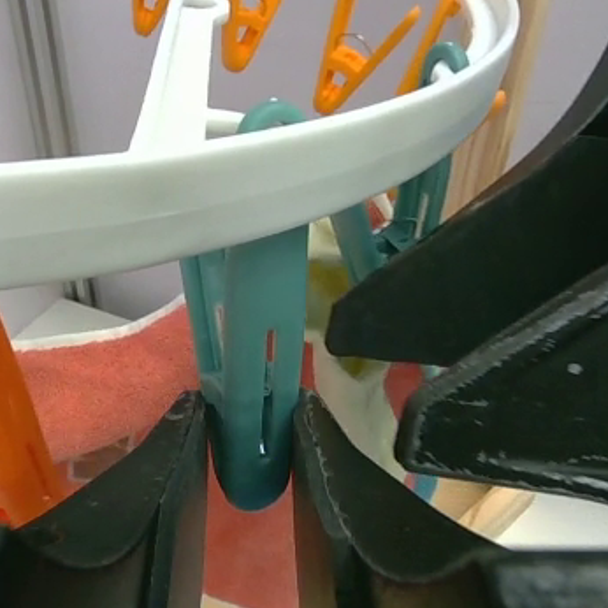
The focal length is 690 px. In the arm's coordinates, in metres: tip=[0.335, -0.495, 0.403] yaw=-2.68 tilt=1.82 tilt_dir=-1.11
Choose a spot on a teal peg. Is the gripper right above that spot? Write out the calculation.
Teal peg: at (253, 340)
Spot straight below the gripper: (248, 409)
Error right in the picture: about 0.001 m
Error up in the picture: about -0.014 m (as if seen from straight overhead; perspective puts the point's pixel above the landing spot)
Picture right, in the arm's axes = (cos(yaw), sin(yaw)) = (cos(-2.68), sin(-2.68)) = (-0.895, -0.445)
Picture up, in the arm's axes = (-sin(yaw), cos(yaw)) = (0.445, -0.895)
Move = error right * picture right + error up * picture up = 0.001 * (-0.895, -0.445) + (-0.014) * (0.445, -0.895) = (-0.007, 0.012) m
New position = tip + move = (0.335, -0.495) + (-0.007, 0.012) = (0.328, -0.483) m
Length of the move = sqrt((-0.007)^2 + 0.012^2) = 0.014 m
Lined up (within 0.02 m)? 0.014 < 0.02, so yes
